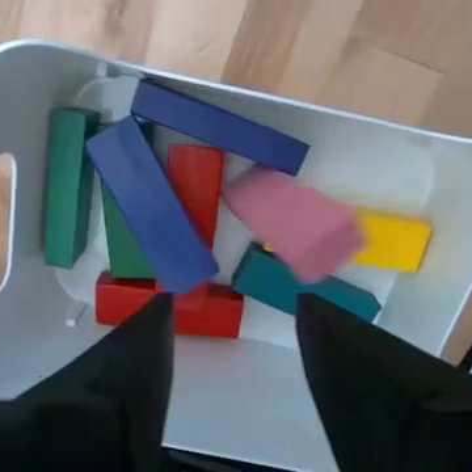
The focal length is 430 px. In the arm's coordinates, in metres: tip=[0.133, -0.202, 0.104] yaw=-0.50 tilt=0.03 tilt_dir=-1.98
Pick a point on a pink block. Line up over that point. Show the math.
Pink block: pixel (286, 207)
Where the gripper would land: (214, 208)
Gap right in the image ~ 0.027 m
Gap up in the image ~ 0.007 m
Image right, in the arm's axes = (cos(yaw), sin(yaw)) = (cos(-0.50), sin(-0.50)) = (0.878, -0.479)
Image up, in the arm's axes = (-sin(yaw), cos(yaw)) = (0.479, 0.878)
Move = gap right * image right + gap up * image up = 0.027 * (0.878, -0.479) + 0.007 * (0.479, 0.878) = (0.027, -0.007) m
Target = tip + move = (0.133, -0.202) + (0.027, -0.007) = (0.160, -0.209) m
Length of the move = sqrt(0.027**2 + (-0.007)**2) = 0.028 m
Lined up to begin with (within 0.02 m)? 0.028 >= 0.02, so no
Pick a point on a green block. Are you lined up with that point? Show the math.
Green block: pixel (74, 122)
Where the gripper would land: (214, 208)
Gap right in the image ~ -0.060 m
Gap up in the image ~ 0.039 m
Image right, in the arm's axes = (cos(yaw), sin(yaw)) = (cos(-0.50), sin(-0.50)) = (0.878, -0.479)
Image up, in the arm's axes = (-sin(yaw), cos(yaw)) = (0.479, 0.878)
Move = gap right * image right + gap up * image up = -0.060 * (0.878, -0.479) + 0.039 * (0.479, 0.878) = (-0.034, 0.063) m
Target = tip + move = (0.133, -0.202) + (-0.034, 0.063) = (0.099, -0.139) m
Length of the move = sqrt((-0.034)**2 + 0.063**2) = 0.072 m
Lined up (within 0.02 m)? 0.072 >= 0.02, so no
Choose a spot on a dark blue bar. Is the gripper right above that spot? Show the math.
Dark blue bar: pixel (178, 255)
Where the gripper would land: (214, 208)
Gap right in the image ~ -0.016 m
Gap up in the image ~ -0.017 m
Image right, in the arm's axes = (cos(yaw), sin(yaw)) = (cos(-0.50), sin(-0.50)) = (0.878, -0.479)
Image up, in the arm's axes = (-sin(yaw), cos(yaw)) = (0.479, 0.878)
Move = gap right * image right + gap up * image up = -0.016 * (0.878, -0.479) + (-0.017) * (0.479, 0.878) = (-0.022, -0.007) m
Target = tip + move = (0.133, -0.202) + (-0.022, -0.007) = (0.111, -0.209) m
Length of the move = sqrt((-0.022)**2 + (-0.007)**2) = 0.023 m
Lined up (within 0.02 m)? 0.023 >= 0.02, so no
